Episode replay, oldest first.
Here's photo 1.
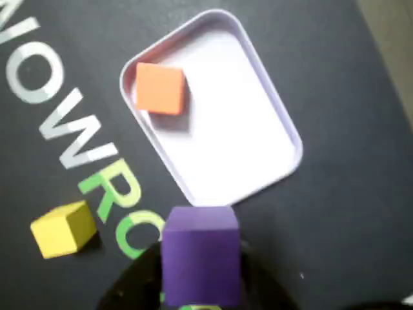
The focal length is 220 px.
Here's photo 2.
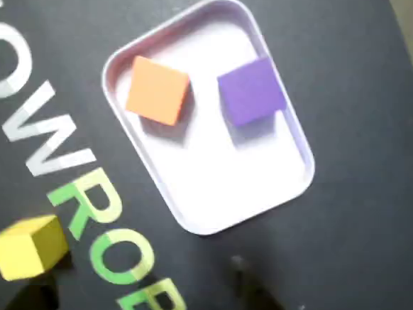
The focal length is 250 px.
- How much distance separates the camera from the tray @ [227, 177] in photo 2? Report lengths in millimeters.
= 140
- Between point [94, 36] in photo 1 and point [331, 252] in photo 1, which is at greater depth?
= point [331, 252] in photo 1
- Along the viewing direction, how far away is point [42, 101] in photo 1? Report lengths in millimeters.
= 145
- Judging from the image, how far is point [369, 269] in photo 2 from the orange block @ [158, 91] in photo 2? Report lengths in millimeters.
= 169
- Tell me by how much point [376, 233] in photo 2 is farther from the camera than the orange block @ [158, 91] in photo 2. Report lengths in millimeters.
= 45
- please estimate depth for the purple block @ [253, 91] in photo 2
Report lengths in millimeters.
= 106
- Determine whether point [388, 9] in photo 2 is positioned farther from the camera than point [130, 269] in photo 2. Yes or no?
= No
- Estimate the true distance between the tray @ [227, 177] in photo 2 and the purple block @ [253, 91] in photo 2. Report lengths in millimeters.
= 53
